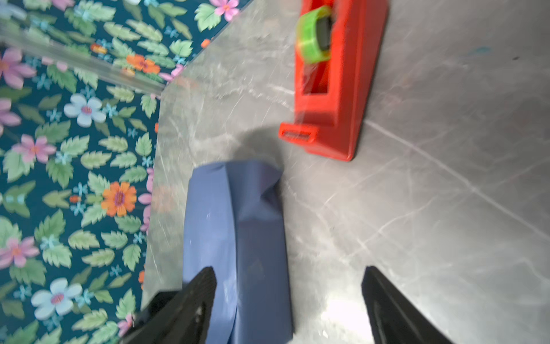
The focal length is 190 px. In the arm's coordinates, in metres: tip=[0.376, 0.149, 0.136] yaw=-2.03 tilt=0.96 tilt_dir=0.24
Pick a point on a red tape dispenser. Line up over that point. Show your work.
Red tape dispenser: at (341, 26)
Spot straight below the gripper: (372, 244)
Gap right in the picture ≈ 0.017 m, ignoring height (the point only appears left of the landing spot because of the viewpoint)
Gap up in the picture ≈ 0.160 m
Picture right, in the arm's axes = (cos(yaw), sin(yaw)) = (cos(-2.03), sin(-2.03)) = (-0.443, -0.896)
Picture up, in the arm's axes = (-sin(yaw), cos(yaw)) = (0.896, -0.443)
Move = gap right × picture right + gap up × picture up = 0.017 × (-0.443, -0.896) + 0.160 × (0.896, -0.443) = (0.136, -0.086) m
Target = tip + move = (0.376, 0.149) + (0.136, -0.086) = (0.512, 0.063) m
Distance to move = √(0.136² + (-0.086)²) = 0.161 m
Already lined up (within 0.02 m)? 0.161 ≥ 0.02, so no
